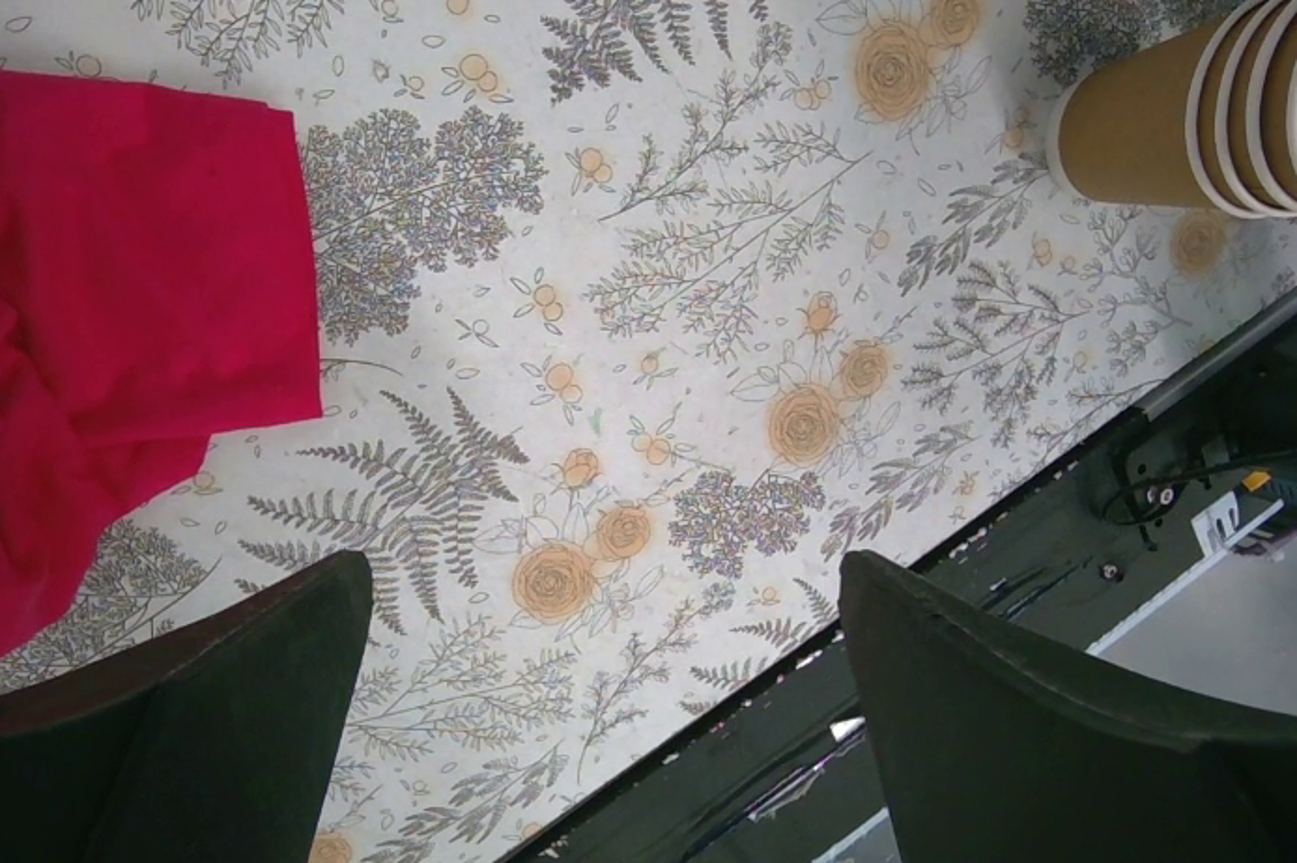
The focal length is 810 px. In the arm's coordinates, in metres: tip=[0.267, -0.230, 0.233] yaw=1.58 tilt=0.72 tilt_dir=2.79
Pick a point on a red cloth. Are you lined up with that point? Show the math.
Red cloth: at (70, 247)
Going straight down, the gripper lands at: (466, 399)
Offset right in the image ≈ -0.141 m
Offset up in the image ≈ 0.062 m
Image right, in the arm's axes = (cos(yaw), sin(yaw)) = (cos(1.58), sin(1.58)) = (-0.009, 1.000)
Image up, in the arm's axes = (-sin(yaw), cos(yaw)) = (-1.000, -0.009)
Move = offset right × image right + offset up × image up = -0.141 × (-0.009, 1.000) + 0.062 × (-1.000, -0.009) = (-0.061, -0.142) m
Goal = tip + move = (0.267, -0.230) + (-0.061, -0.142) = (0.206, -0.372) m
Distance to move = √((-0.061)² + (-0.142)²) = 0.155 m
Lined up (within 0.02 m)? 0.155 ≥ 0.02, so no
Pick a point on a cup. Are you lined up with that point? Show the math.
Cup: at (1120, 141)
Going straight down, the gripper lands at: (466, 399)
Offset right in the image ≈ 0.291 m
Offset up in the image ≈ 0.115 m
Image right, in the arm's axes = (cos(yaw), sin(yaw)) = (cos(1.58), sin(1.58)) = (-0.009, 1.000)
Image up, in the arm's axes = (-sin(yaw), cos(yaw)) = (-1.000, -0.009)
Move = offset right × image right + offset up × image up = 0.291 × (-0.009, 1.000) + 0.115 × (-1.000, -0.009) = (-0.118, 0.290) m
Goal = tip + move = (0.267, -0.230) + (-0.118, 0.290) = (0.149, 0.060) m
Distance to move = √((-0.118)² + 0.290²) = 0.313 m
Lined up (within 0.02 m)? 0.313 ≥ 0.02, so no
